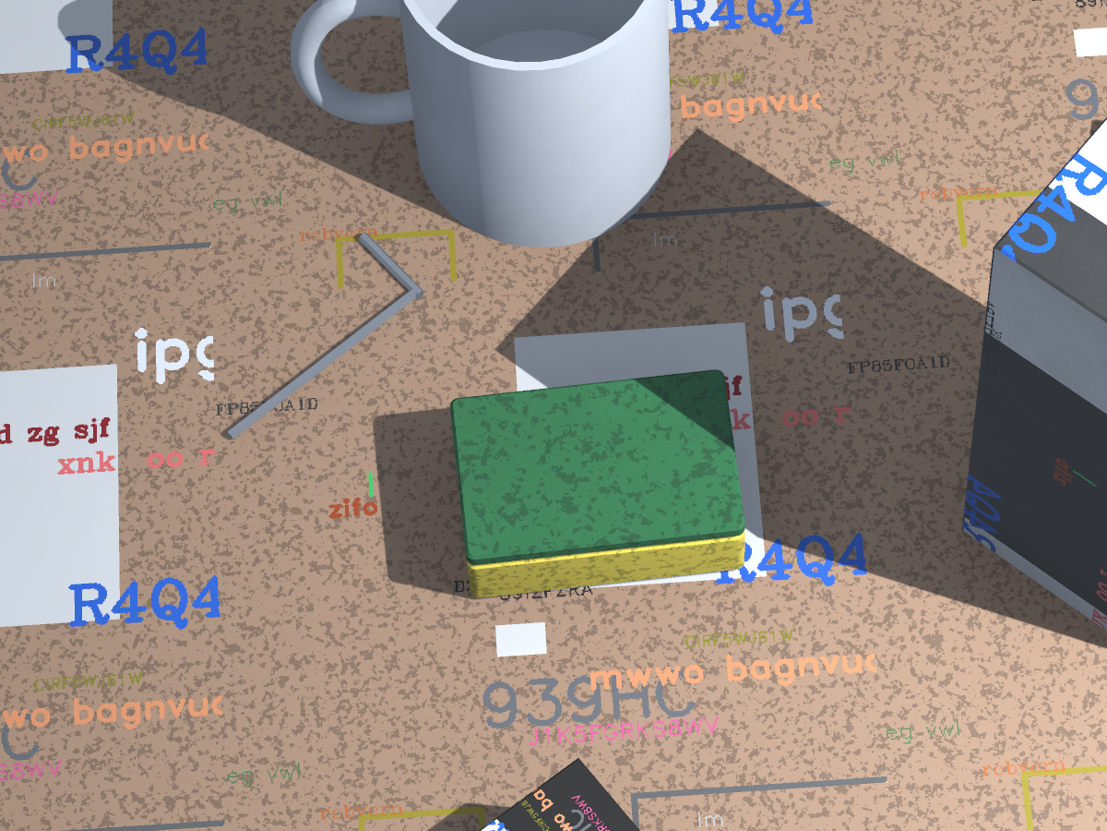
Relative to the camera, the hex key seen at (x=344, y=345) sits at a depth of 4.7 feet.
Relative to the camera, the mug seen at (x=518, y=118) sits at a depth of 4.5 feet.
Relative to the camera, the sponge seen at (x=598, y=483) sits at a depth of 4.5 feet.
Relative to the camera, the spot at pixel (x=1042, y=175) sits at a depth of 4.7 feet.
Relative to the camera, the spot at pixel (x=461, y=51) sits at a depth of 4.4 feet.
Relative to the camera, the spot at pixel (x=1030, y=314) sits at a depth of 4.1 feet.
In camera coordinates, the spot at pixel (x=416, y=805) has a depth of 4.4 feet.
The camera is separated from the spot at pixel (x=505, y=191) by 4.6 feet.
